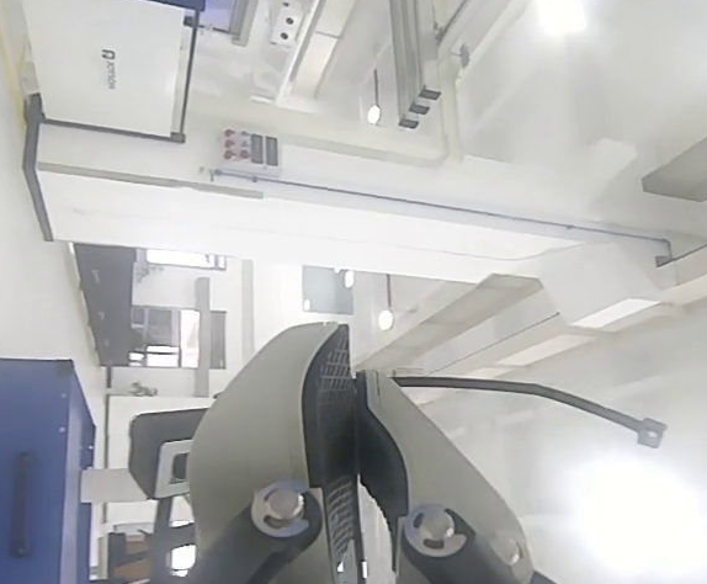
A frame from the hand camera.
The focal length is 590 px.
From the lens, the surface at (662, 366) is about 17.8 ft away.
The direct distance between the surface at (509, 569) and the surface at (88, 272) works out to 21.2 ft.
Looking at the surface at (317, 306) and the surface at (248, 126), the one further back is the surface at (317, 306).
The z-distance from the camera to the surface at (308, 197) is 15.5 ft.
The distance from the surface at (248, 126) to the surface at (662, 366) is 14.0 ft.
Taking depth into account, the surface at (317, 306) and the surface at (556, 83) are 11.3 ft apart.
